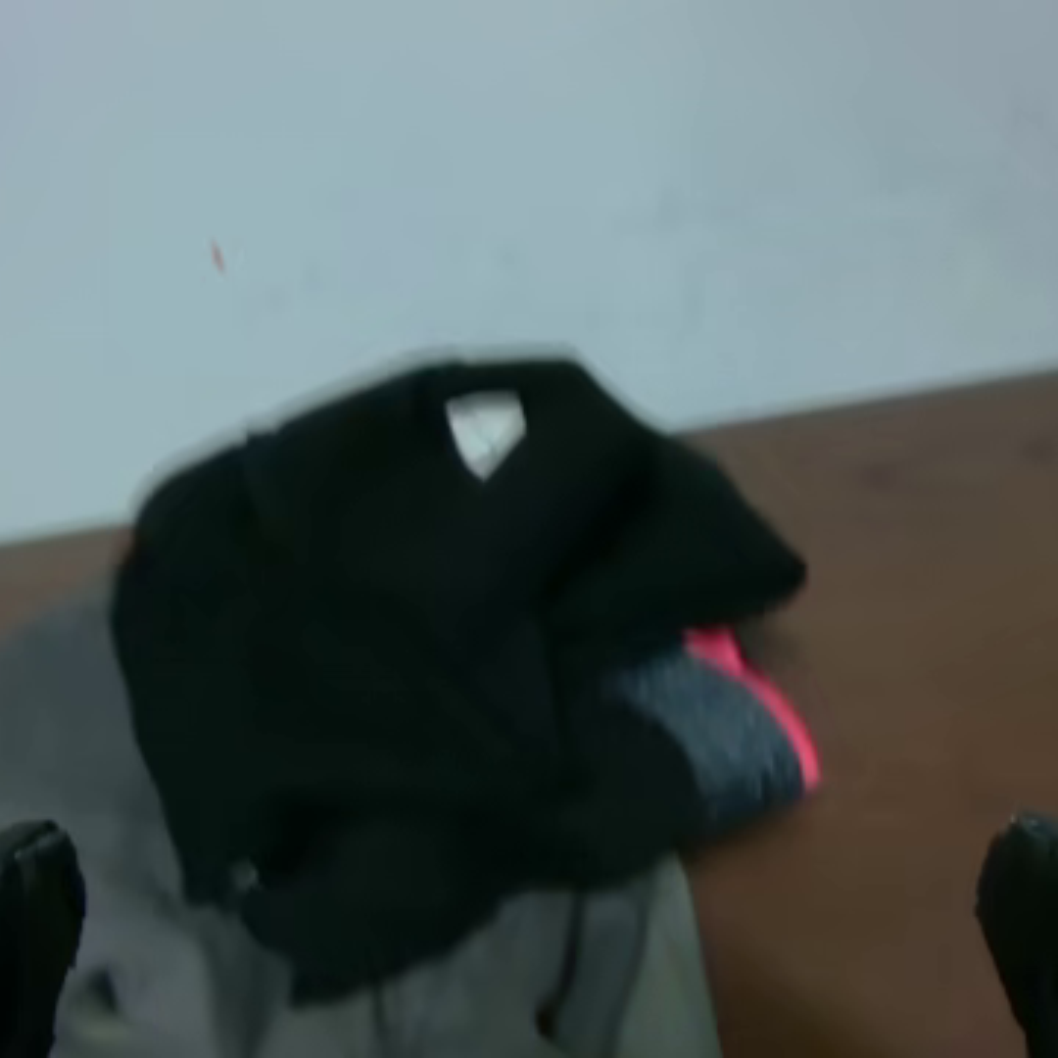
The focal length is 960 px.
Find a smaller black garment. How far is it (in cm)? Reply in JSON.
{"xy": [389, 606], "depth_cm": 28.9}
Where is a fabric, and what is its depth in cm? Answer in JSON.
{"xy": [10, 750], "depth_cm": 32.6}
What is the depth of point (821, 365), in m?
0.627
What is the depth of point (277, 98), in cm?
54.1
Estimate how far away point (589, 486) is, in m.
0.330
